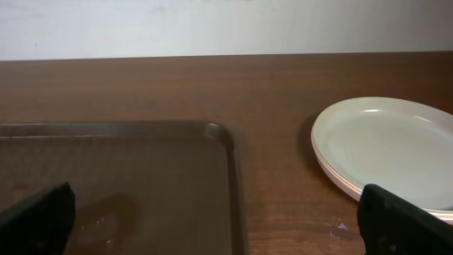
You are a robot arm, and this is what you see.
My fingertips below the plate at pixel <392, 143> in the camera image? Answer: yes
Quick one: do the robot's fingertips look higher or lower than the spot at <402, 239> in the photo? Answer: higher
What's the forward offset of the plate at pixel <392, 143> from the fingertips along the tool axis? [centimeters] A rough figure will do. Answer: 23 cm
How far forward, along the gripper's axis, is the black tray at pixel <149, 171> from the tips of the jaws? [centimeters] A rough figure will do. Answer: 19 cm
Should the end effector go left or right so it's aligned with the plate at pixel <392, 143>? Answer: right
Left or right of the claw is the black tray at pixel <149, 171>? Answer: left
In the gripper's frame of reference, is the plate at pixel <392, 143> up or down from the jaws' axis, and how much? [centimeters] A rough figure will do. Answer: down by 14 cm
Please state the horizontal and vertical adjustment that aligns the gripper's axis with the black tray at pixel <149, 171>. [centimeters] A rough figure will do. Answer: left by 7 cm; down by 15 cm
